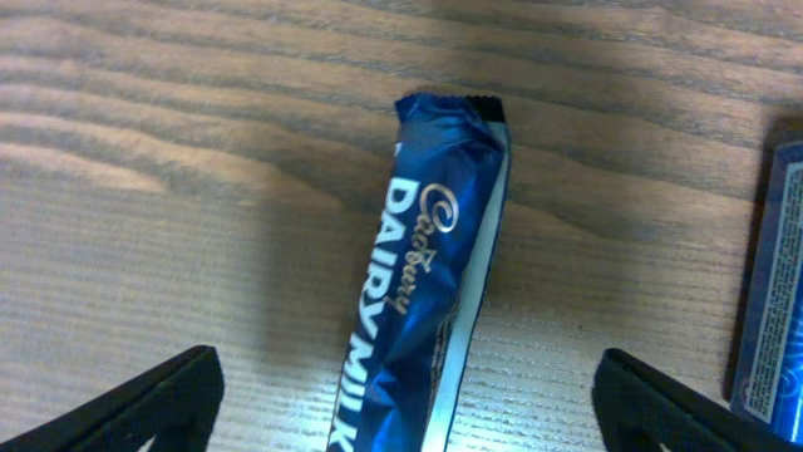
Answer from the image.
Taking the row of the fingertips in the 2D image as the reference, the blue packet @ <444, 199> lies above it.
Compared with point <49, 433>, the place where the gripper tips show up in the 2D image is higher.
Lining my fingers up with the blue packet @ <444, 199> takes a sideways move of 0.4 in to the right.
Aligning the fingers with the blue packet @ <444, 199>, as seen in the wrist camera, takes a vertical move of 1.3 in up.
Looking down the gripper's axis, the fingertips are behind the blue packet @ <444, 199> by 0.9 in.
